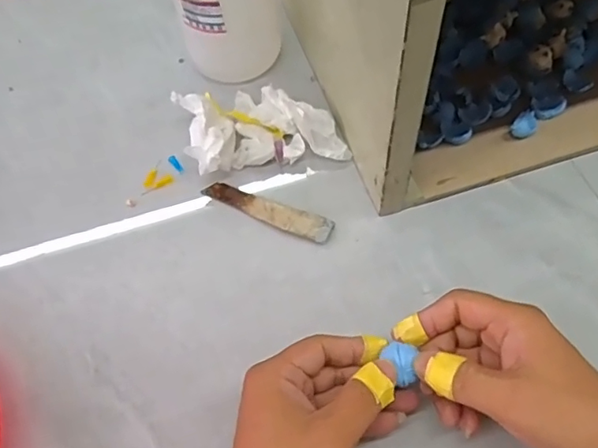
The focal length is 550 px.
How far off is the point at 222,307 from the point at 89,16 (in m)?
0.38

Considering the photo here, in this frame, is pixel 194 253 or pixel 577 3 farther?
pixel 577 3

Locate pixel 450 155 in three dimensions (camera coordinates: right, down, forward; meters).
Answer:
(0.127, -0.058, 0.465)

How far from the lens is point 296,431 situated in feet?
0.99

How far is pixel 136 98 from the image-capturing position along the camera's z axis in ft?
1.76

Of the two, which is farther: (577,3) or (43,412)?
(577,3)

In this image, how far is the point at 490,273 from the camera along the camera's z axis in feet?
1.40

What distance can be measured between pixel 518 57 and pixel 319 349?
343 mm

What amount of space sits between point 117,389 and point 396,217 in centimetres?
25.2

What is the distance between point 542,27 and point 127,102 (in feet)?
1.33

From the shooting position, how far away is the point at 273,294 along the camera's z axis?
16.97 inches

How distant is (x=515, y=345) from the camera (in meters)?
0.32

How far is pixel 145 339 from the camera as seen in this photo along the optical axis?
418mm

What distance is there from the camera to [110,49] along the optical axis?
579 mm

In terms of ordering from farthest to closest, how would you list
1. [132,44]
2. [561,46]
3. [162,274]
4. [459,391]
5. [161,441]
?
[132,44] → [561,46] → [162,274] → [161,441] → [459,391]

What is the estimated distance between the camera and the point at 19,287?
442 mm

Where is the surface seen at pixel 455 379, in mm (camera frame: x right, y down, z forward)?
(91, 91, 322)

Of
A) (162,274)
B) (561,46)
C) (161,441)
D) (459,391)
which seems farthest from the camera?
(561,46)

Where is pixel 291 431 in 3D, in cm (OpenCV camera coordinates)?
(-0.4, 11.3, 30.0)

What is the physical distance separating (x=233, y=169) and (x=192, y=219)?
0.06m

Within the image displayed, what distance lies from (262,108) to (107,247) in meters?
0.18

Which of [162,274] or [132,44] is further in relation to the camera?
[132,44]

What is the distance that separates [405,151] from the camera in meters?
0.39
